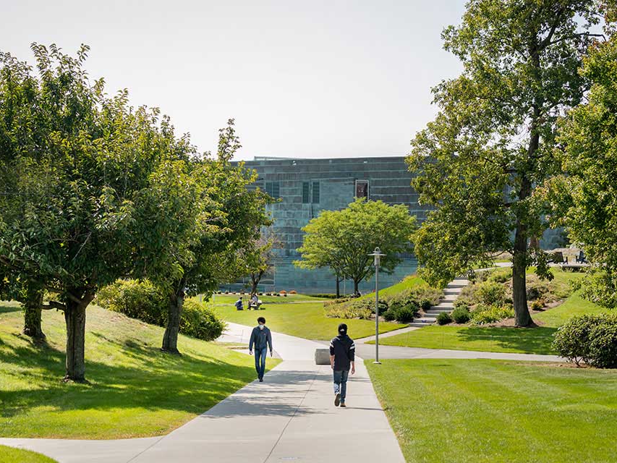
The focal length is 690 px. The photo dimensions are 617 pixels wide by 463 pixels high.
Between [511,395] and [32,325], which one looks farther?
[32,325]

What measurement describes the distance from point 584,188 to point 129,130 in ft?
42.4

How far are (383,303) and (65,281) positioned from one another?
32.7 meters

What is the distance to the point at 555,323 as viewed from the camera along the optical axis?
120 feet

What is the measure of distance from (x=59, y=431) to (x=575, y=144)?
16953 mm

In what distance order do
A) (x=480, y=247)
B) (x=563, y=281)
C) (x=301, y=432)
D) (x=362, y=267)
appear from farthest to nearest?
(x=362, y=267) → (x=563, y=281) → (x=480, y=247) → (x=301, y=432)

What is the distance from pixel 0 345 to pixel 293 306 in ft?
147

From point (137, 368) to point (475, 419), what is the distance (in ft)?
42.1

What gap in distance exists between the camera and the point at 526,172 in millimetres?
34040

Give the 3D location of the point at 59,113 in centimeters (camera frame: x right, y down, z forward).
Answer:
(-634, -301, 1748)

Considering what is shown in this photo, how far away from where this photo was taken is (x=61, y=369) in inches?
764

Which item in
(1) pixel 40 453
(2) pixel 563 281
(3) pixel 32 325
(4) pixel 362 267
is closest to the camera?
(1) pixel 40 453

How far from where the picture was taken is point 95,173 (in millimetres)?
16668

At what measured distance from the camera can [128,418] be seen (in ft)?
41.5

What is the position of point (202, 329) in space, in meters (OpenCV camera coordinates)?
(-5.50, 5.07, 35.48)

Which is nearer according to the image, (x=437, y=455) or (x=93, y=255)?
(x=437, y=455)

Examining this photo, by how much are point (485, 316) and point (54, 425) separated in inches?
1225

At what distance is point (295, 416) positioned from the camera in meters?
13.5

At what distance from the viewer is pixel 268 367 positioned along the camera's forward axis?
85.8ft

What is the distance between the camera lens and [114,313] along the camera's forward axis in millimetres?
31389

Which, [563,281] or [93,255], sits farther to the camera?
[563,281]

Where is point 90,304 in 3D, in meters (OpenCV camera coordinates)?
(-10.37, 3.50, 32.68)

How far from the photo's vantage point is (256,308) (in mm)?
61983
